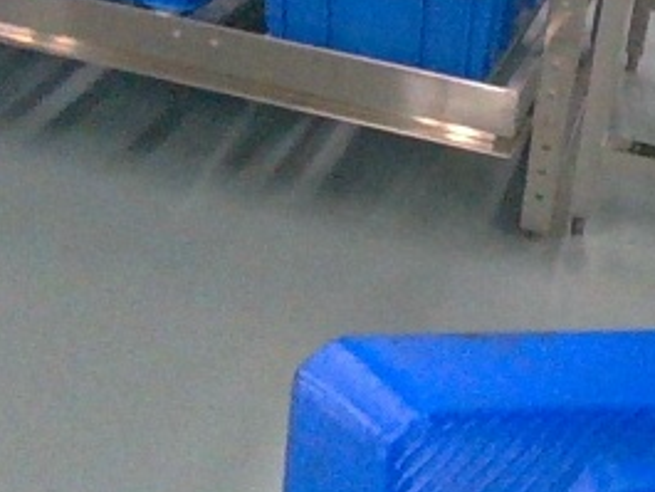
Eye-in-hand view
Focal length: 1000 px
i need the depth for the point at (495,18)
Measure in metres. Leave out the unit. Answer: 1.316
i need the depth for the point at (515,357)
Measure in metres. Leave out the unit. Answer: 0.081
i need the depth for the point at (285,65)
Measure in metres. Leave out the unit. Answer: 1.434
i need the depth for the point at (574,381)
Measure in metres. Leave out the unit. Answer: 0.077
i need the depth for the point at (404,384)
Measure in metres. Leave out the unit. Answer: 0.080
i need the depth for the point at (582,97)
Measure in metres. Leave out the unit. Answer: 1.504
